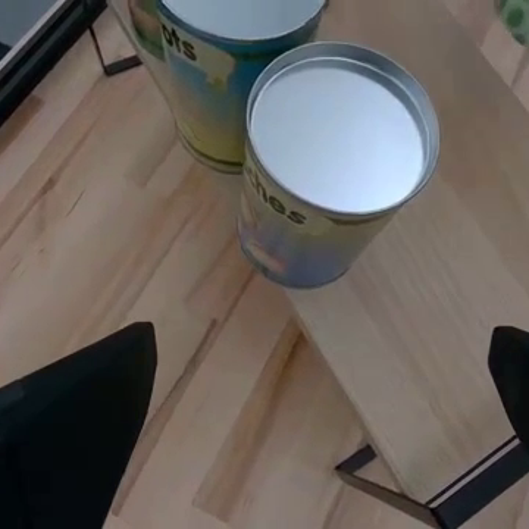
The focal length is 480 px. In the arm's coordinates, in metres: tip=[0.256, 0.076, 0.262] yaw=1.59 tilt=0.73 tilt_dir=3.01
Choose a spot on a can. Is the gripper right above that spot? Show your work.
Can: at (341, 122)
Going straight down, the gripper lands at: (258, 425)
Gap right in the image: about 0.011 m
Gap up in the image: about 0.086 m
Image right, in the arm's axes = (cos(yaw), sin(yaw)) = (cos(1.59), sin(1.59)) = (-0.019, 1.000)
Image up, in the arm's axes = (-sin(yaw), cos(yaw)) = (-1.000, -0.019)
Move = gap right * image right + gap up * image up = 0.011 * (-0.019, 1.000) + 0.086 * (-1.000, -0.019) = (-0.086, 0.009) m
New position = tip + move = (0.256, 0.076) + (-0.086, 0.009) = (0.170, 0.085) m
Distance to move = sqrt((-0.086)^2 + 0.009^2) = 0.086 m
Lined up (within 0.02 m)? 0.086 >= 0.02, so no
